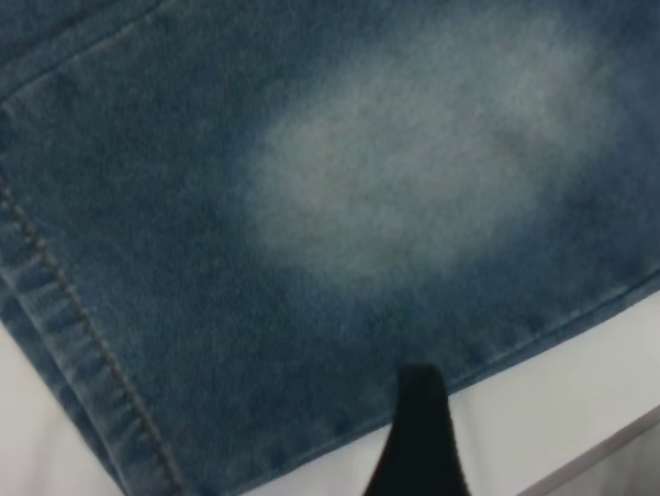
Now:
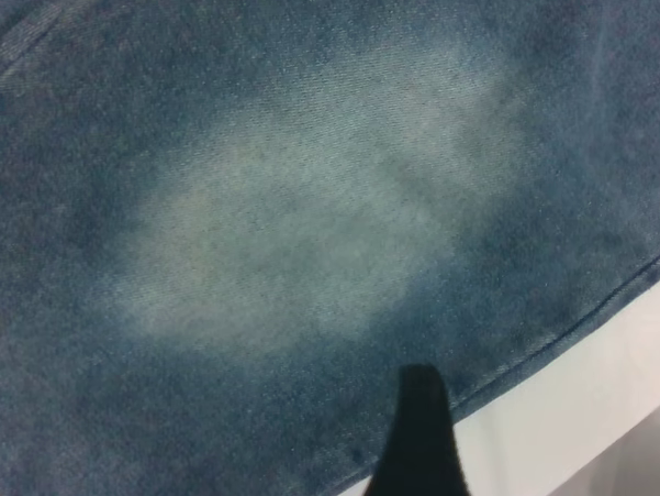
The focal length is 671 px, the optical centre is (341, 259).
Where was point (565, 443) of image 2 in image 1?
[626, 389]
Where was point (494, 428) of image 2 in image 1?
[563, 367]
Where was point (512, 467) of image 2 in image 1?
[575, 405]
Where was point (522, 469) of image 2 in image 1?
[584, 407]
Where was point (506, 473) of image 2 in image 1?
[570, 409]
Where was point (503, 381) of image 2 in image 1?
[576, 324]
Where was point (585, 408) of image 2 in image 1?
[648, 360]
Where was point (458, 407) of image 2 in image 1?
[533, 343]
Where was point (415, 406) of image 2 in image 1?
on the gripper
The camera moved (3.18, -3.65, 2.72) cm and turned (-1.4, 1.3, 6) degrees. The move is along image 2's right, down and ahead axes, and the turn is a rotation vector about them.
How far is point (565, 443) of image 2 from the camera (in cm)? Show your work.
In image 1: (626, 389)
Lens distortion: small
Corrected for the turn = (626, 389) rotated by (1.4, -1.3, -6) degrees = (618, 342)
Disparity in y = 342 - 443 = -101 px
Pixels from centre = 342 - 259 = 83 px
Depth = (focal length · move down - pixels from centre · move ahead) / disparity = (671 · (-3.65) - 83 · 2.72) / (-101) = (-2449.15 - 225.76) / (-101) = -2674.91 / (-101) = 26.5 cm
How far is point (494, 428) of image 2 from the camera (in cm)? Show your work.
In image 1: (563, 367)
Lens distortion: small
Corrected for the turn = (563, 367) rotated by (1.4, -1.3, -6) degrees = (555, 327)
Disparity in y = 327 - 428 = -101 px
Pixels from centre = 327 - 259 = 68 px
Depth = (focal length · move down - pixels from centre · move ahead) / disparity = (671 · (-3.65) - 68 · 2.72) / (-101) = (-2449.15 - 184.96) / (-101) = -2634.11 / (-101) = 26.1 cm
